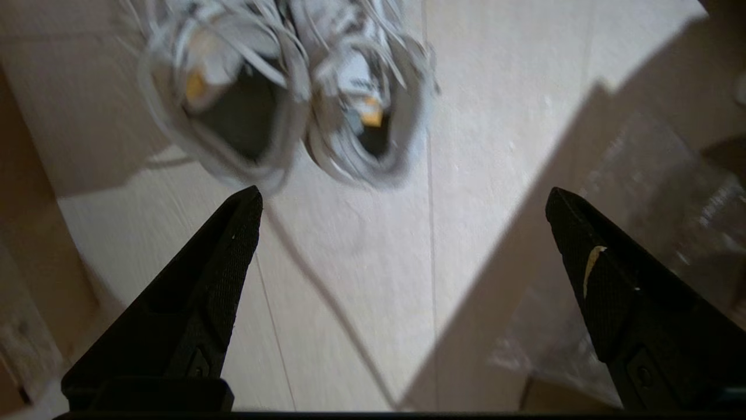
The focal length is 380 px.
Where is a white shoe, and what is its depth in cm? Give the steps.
Pixel: (348, 127)
Opposite edges: (313, 97), (434, 81)
Apparent span = √((434 − 313)² + (97 − 81)²) = 122 px
Real span ≈ 11.4 cm
Depth = focal length × real span / apparent span = 380 × 11.4 / 122 = 35.5 cm
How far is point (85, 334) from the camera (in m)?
0.334
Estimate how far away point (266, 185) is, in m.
0.351
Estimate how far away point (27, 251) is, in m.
0.281
